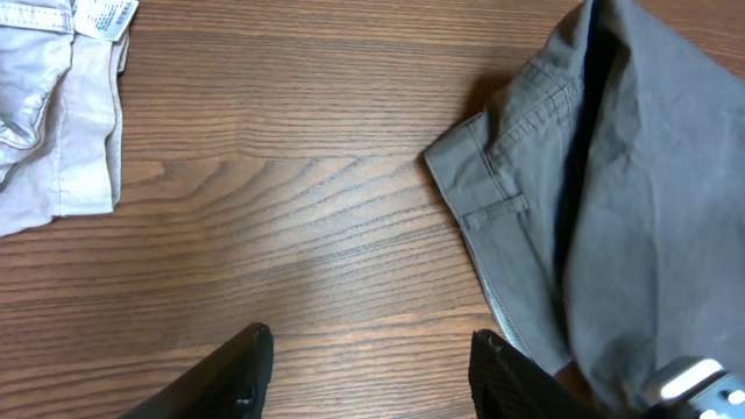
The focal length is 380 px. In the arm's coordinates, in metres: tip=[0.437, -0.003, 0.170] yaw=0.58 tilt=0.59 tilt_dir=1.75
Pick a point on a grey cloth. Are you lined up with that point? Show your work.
Grey cloth: pixel (594, 283)
Spot straight below the gripper: (308, 277)
Offset right in the picture ≈ 0.201 m
Offset up in the picture ≈ -0.002 m
Picture right, in the arm's axes = (cos(yaw), sin(yaw)) = (cos(0.58), sin(0.58)) = (0.836, 0.548)
Picture up, in the arm's axes = (-sin(yaw), cos(yaw)) = (-0.548, 0.836)
Move = offset right * picture right + offset up * picture up = 0.201 * (0.836, 0.548) + (-0.002) * (-0.548, 0.836) = (0.169, 0.108) m
Target = tip + move = (0.437, -0.003) + (0.169, 0.108) = (0.606, 0.105) m
Distance to move = sqrt(0.169^2 + 0.108^2) = 0.201 m
Lined up (within 0.02 m)? 0.201 >= 0.02, so no
